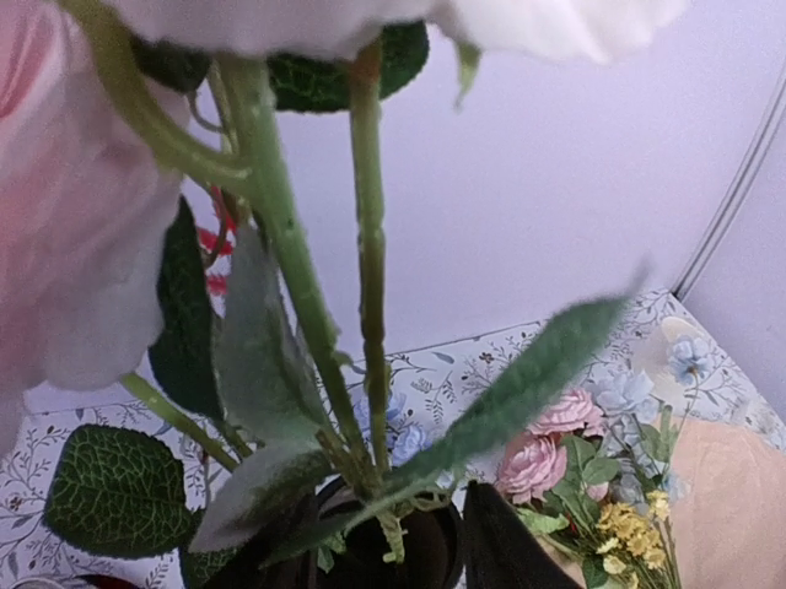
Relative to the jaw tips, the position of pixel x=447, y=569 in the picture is lower.
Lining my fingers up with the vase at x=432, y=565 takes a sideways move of 1.8 centimeters right.
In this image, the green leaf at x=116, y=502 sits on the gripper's left.
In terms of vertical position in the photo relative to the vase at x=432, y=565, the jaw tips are further up.
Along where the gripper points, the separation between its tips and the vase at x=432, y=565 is 2.1 centimeters.
